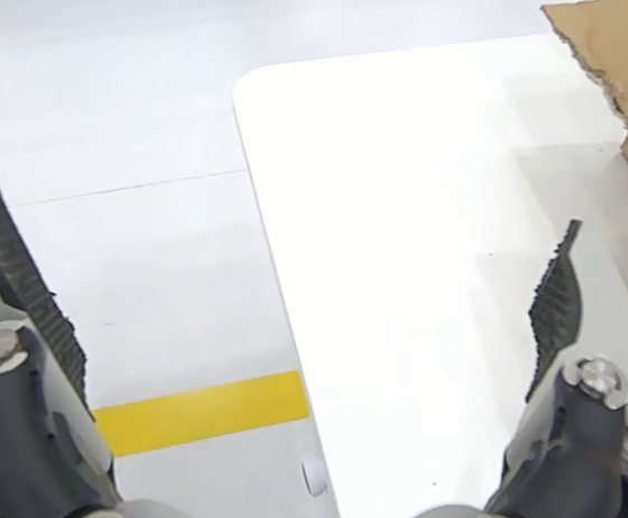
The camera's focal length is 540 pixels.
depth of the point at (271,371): 1.08 meters
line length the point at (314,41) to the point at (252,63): 0.26 meters
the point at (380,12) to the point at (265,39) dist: 0.49 meters
